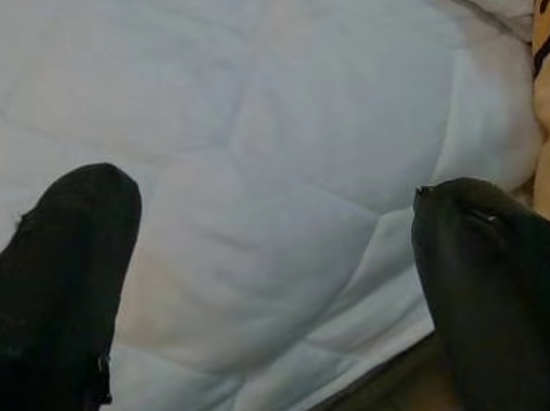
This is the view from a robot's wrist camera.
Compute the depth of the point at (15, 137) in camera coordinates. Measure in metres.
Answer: 0.305 metres from the camera.
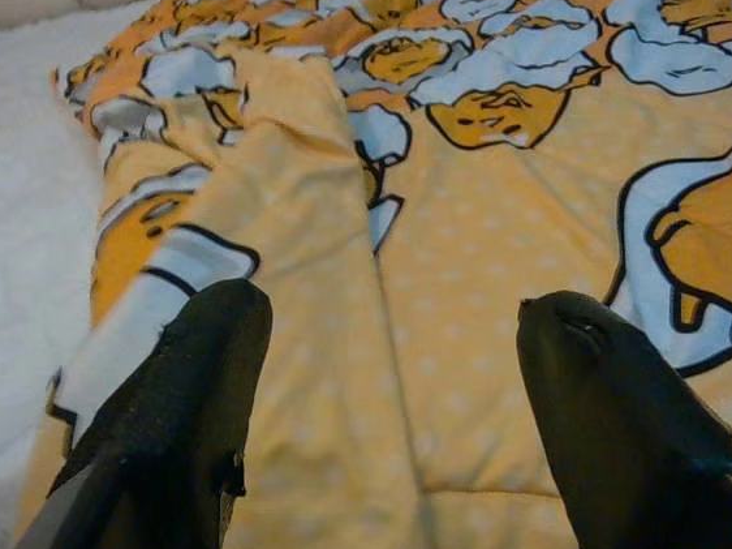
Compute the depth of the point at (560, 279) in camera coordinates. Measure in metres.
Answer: 0.322 metres from the camera.
